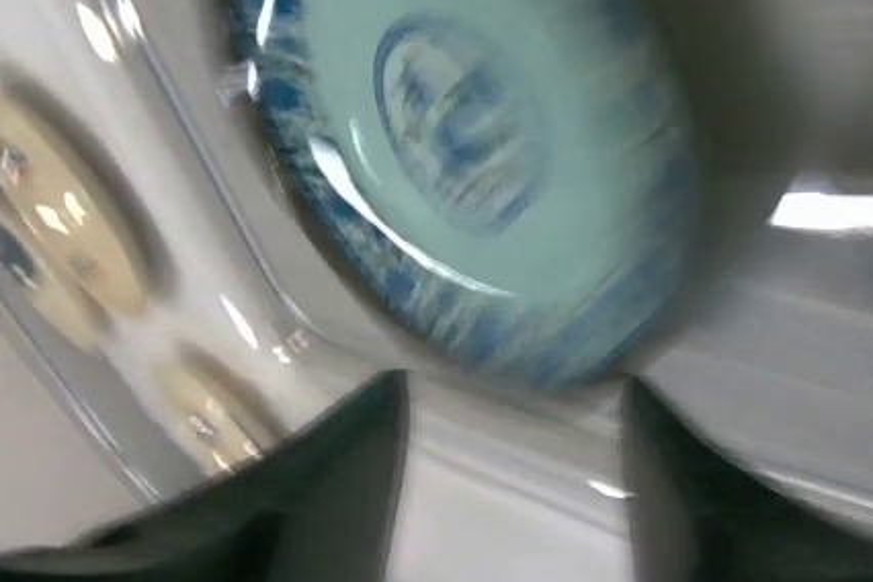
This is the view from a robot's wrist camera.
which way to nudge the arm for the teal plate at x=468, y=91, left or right left
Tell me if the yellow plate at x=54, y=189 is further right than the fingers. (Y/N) N
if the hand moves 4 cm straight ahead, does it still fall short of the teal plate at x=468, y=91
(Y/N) Y
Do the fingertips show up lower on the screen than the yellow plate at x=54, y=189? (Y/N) Y
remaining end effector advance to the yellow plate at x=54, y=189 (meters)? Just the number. 0.266
